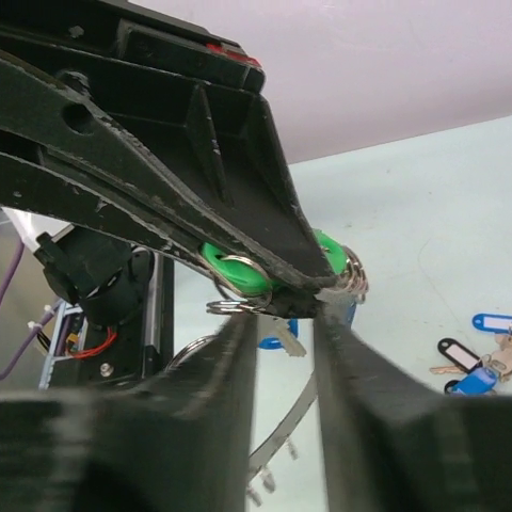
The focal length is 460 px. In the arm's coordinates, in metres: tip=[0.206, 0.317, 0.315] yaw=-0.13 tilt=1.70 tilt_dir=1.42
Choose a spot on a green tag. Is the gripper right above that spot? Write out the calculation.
Green tag: pixel (243, 276)
Spot straight below the gripper: (284, 310)
Error right in the image ≈ -0.007 m
Error up in the image ≈ -0.010 m (as if seen from straight overhead; perspective puts the point's pixel above the landing spot)
Image right, in the arm's axes = (cos(yaw), sin(yaw)) = (cos(-0.13), sin(-0.13)) = (0.992, -0.130)
Image up, in the arm's axes = (-sin(yaw), cos(yaw)) = (0.130, 0.992)
Move = error right * image right + error up * image up = -0.007 * (0.992, -0.130) + (-0.010) * (0.130, 0.992) = (-0.008, -0.009) m
Goal = tip + move = (0.206, 0.317) + (-0.008, -0.009) = (0.198, 0.308) m
Length of the move = sqrt((-0.008)^2 + (-0.009)^2) = 0.012 m
Lined up (within 0.02 m)? 0.012 < 0.02, so yes
